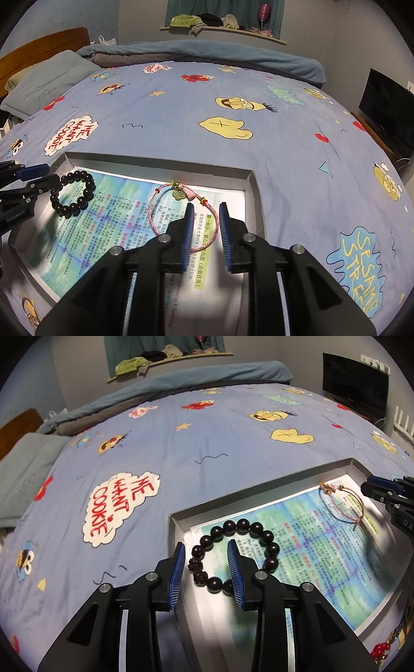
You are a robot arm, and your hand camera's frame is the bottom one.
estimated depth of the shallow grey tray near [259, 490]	17.1 cm
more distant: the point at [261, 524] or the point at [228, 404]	the point at [228, 404]
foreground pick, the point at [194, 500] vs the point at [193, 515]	the point at [193, 515]
